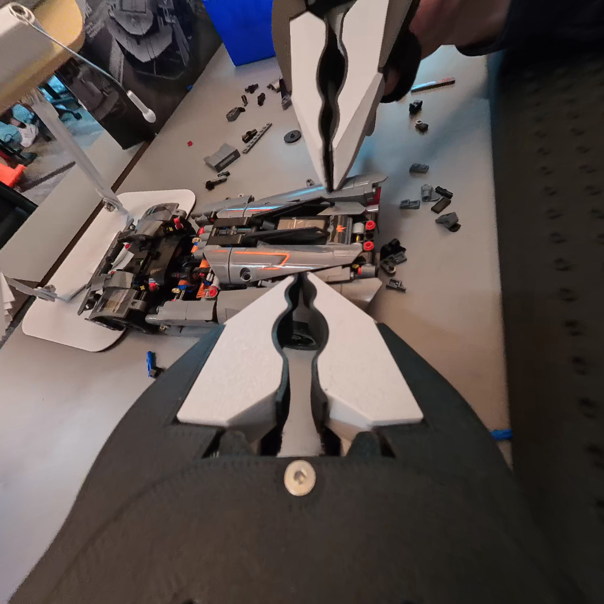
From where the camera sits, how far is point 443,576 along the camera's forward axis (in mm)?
38

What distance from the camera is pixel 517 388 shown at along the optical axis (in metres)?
0.147

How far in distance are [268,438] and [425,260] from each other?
0.603ft

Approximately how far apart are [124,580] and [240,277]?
145 millimetres

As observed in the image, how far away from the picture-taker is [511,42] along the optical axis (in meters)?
0.234

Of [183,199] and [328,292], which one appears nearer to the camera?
[328,292]

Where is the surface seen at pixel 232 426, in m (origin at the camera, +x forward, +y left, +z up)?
(0.063, 0.017, -0.031)

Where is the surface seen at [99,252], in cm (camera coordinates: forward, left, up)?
(32.2, 25.6, 6.2)

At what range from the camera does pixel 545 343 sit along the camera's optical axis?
0.145 m

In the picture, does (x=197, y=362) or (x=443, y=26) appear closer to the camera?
(x=197, y=362)

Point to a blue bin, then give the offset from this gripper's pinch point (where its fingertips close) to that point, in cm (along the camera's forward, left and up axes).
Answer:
[243, 29], offset (28.6, 10.1, 45.5)

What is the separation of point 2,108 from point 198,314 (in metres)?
0.218

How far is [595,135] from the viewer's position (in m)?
0.195

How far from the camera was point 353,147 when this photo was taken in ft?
0.532

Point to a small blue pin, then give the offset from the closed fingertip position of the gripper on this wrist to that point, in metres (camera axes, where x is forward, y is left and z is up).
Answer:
(149, 362), offset (0.076, 0.137, -0.070)

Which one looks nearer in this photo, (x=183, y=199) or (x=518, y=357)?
(x=518, y=357)

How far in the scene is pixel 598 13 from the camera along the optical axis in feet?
0.698

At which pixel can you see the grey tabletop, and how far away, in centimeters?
[81,408], 23.1 centimeters

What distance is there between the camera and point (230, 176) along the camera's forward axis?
13.18 inches

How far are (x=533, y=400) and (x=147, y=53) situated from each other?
26.10 inches

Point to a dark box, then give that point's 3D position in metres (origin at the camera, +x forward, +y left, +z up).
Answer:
[140, 65], at (0.411, 0.261, 0.383)

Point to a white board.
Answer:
(81, 294)
